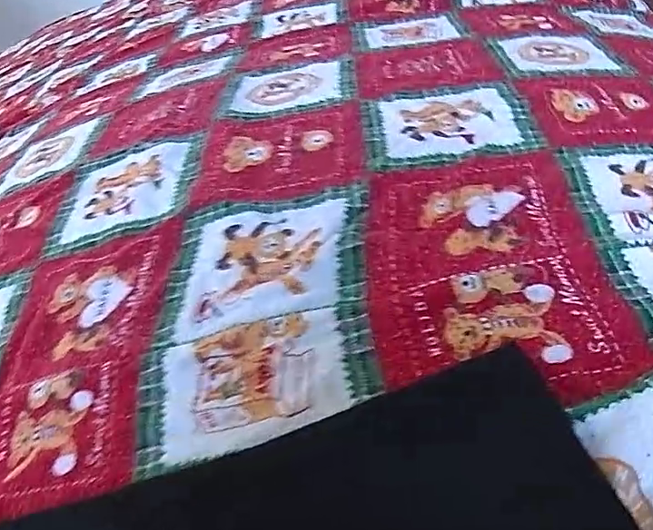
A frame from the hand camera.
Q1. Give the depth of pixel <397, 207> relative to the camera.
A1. 261 millimeters

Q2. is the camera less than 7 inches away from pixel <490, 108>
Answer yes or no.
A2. no

